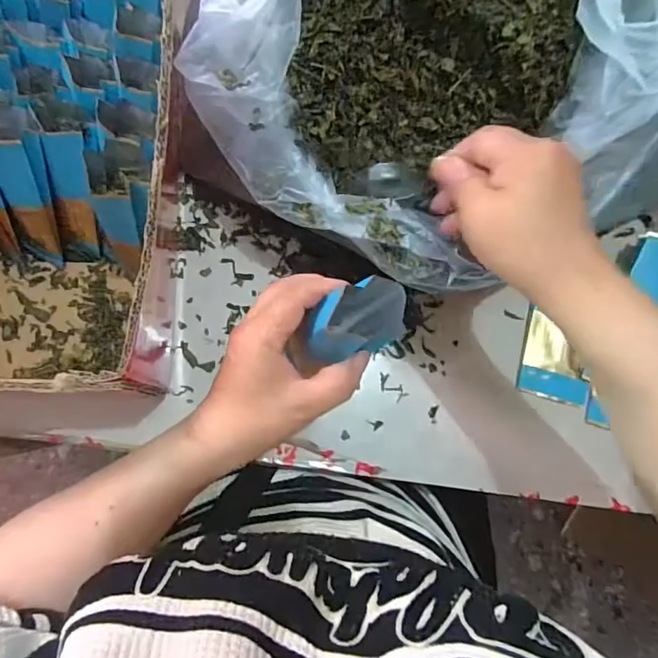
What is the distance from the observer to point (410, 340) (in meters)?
0.433

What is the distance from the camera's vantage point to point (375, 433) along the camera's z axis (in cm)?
41.7

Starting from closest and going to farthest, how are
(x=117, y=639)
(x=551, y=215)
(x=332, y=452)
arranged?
(x=117, y=639) < (x=551, y=215) < (x=332, y=452)

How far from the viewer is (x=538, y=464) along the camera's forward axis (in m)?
0.431

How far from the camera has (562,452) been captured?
431 mm

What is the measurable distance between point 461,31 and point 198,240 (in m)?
0.258

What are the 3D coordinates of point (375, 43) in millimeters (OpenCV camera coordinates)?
(31, -204, 343)

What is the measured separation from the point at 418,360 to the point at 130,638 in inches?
11.41

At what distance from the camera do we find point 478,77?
0.360 m

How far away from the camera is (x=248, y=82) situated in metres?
0.311

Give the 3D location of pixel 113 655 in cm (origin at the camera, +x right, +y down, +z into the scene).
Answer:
(-9.0, 13.2, 20.4)

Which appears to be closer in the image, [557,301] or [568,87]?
[557,301]

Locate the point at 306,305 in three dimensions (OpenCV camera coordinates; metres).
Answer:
(-0.016, -0.016, 0.303)

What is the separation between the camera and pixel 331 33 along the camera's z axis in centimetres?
32.7

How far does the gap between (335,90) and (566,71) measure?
157mm

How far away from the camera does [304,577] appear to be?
0.861 feet

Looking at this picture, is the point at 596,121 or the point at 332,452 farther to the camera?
the point at 332,452

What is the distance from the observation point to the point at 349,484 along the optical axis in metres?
0.438

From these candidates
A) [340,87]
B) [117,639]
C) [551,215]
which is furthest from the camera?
[340,87]

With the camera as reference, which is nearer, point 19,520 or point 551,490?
point 19,520

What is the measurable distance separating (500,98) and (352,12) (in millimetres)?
123

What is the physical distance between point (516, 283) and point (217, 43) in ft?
0.798

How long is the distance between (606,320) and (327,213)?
174 millimetres
